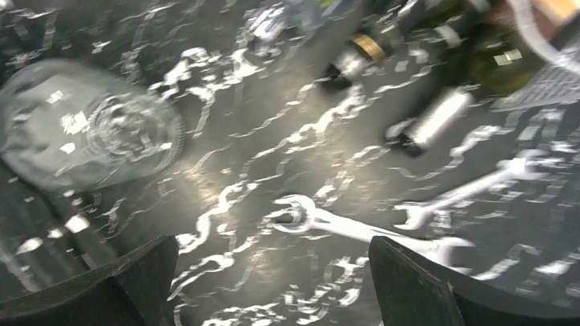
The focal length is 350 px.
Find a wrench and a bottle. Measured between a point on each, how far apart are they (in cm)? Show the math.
Wrench: pixel (516, 168), depth ≈ 37.6 cm
Bottle: pixel (505, 63), depth ≈ 29.8 cm
Difference across the image ≈ 10.5 cm
Depth difference = 37.6 − 29.8 = 7.8 cm
Straight-line distance = √(difference across the image² + depth difference²) = √(10.5² + 7.8²) = 13.1 cm
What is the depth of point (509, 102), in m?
0.36
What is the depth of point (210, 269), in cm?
40.0
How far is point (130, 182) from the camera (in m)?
0.38
